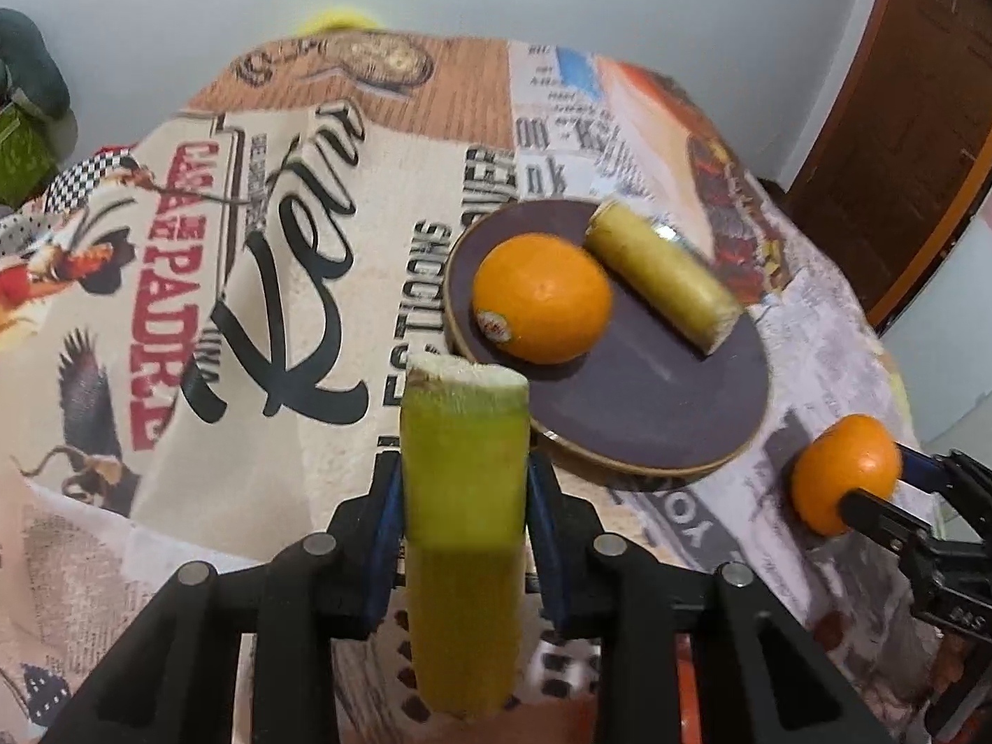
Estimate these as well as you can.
1. If you stood in front of the camera looking at it, would the printed cloth located at [142, 391] be on your left?
(A) no (B) yes
A
2. Which way, right or left, is the correct direction to pan the camera to centre the printed cloth located at [142, 391]?
(A) left (B) right
A
